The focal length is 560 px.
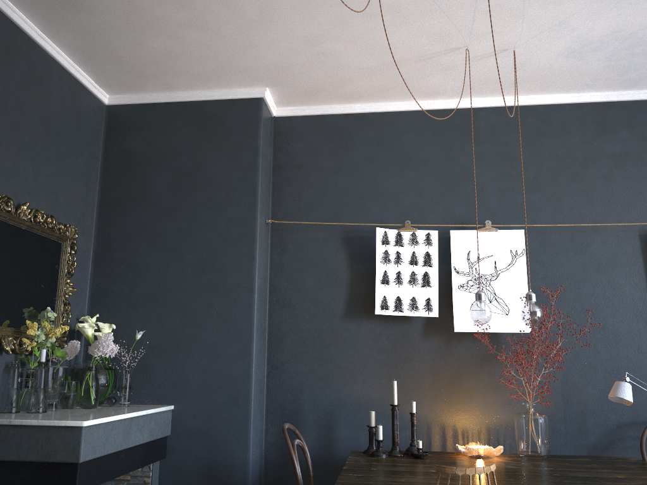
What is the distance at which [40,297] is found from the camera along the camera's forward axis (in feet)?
10.0

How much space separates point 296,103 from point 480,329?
1953mm

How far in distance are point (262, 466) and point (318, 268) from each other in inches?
51.4

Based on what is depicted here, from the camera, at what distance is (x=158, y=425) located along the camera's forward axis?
10.4 ft

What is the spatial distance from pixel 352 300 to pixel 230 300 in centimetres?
79

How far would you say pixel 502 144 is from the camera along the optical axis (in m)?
3.75

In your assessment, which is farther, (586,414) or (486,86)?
(486,86)

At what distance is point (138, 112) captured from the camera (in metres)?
3.79

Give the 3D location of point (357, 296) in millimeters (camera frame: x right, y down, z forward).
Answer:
(221, 295, 3664)

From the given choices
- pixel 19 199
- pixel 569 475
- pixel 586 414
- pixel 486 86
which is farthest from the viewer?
pixel 486 86

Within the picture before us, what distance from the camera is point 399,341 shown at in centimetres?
357

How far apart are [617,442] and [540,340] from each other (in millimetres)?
819

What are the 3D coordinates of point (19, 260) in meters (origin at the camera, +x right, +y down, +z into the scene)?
(-1.57, 0.05, 2.89)

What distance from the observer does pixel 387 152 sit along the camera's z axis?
3.83m

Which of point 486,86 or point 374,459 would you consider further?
point 486,86

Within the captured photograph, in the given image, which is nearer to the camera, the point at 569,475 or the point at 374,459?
the point at 569,475

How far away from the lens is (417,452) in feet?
10.0

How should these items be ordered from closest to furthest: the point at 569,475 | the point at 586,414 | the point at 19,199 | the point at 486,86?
the point at 569,475 → the point at 19,199 → the point at 586,414 → the point at 486,86

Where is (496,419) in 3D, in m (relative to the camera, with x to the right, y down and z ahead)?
(1.06, 1.02, 3.41)

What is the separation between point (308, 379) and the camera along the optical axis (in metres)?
3.60

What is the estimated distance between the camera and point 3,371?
9.15 ft

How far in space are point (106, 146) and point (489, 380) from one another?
292 cm

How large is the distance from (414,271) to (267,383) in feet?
3.90
